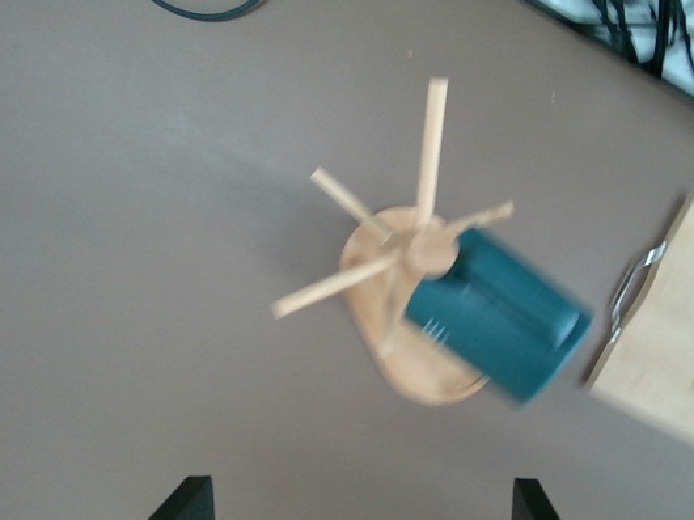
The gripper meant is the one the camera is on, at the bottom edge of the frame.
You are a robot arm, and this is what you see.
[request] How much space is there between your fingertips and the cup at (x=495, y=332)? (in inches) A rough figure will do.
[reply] Close to 6in.
